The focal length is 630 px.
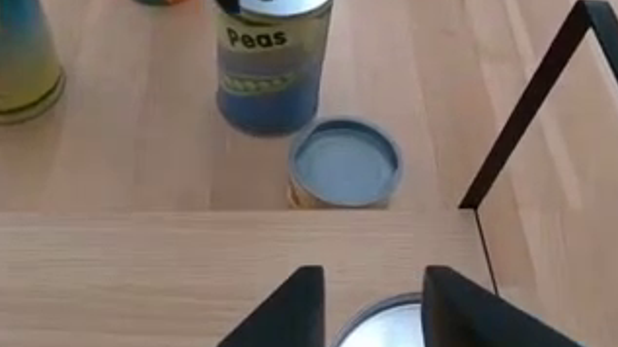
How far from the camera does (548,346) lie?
0.074 meters

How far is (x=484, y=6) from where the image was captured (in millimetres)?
504

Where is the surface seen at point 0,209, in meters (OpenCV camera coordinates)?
(-0.172, 0.020, 0.354)

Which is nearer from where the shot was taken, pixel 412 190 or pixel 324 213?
pixel 324 213

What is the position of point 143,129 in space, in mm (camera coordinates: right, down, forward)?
(-103, -27, 397)

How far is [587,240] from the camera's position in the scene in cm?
37.9

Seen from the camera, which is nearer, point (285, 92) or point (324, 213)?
point (324, 213)

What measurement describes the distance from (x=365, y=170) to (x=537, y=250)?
0.371 feet

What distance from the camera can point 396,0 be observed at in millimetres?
497

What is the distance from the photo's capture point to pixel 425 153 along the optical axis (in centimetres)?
40.8

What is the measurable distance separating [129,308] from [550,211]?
0.257 meters

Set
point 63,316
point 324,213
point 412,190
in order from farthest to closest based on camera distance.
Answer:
1. point 412,190
2. point 324,213
3. point 63,316

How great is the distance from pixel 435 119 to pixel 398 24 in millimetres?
96

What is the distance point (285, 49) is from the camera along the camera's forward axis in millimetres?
347

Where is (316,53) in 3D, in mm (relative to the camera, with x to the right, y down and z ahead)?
(5, -68, 365)

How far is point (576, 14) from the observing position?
23.2 centimetres

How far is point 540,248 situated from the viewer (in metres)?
0.372

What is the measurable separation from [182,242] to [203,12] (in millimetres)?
224

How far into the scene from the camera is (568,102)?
0.449 metres

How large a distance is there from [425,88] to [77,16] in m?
0.252

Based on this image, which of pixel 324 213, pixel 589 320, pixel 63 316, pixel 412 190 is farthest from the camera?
pixel 412 190

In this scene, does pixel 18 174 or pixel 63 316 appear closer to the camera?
pixel 63 316

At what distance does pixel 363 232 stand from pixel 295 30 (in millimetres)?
114
